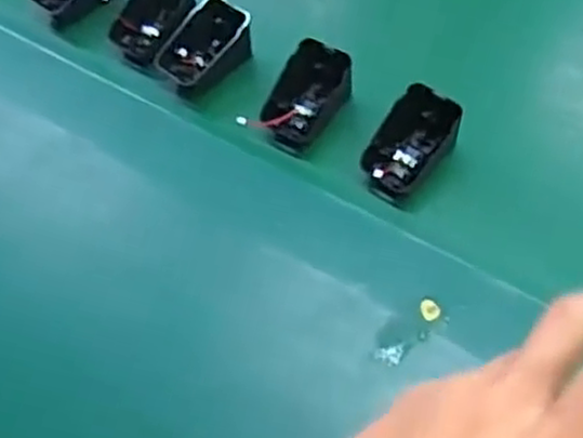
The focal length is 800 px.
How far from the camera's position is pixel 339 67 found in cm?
54.0

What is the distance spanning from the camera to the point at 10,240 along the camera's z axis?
0.580 meters

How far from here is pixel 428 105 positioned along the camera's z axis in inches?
20.20

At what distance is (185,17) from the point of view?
0.601 meters

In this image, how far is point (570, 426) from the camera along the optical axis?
0.776 feet

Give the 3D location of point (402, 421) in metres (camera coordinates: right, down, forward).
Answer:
(0.039, 0.070, 0.275)

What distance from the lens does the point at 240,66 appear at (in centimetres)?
60.5

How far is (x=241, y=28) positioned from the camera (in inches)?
22.69

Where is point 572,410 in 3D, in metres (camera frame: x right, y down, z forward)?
(0.087, 0.059, 0.239)

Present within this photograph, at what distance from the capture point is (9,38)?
0.625 m

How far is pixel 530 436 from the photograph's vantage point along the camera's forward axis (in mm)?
242

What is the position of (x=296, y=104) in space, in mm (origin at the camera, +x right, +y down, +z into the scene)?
(5, -81, 563)
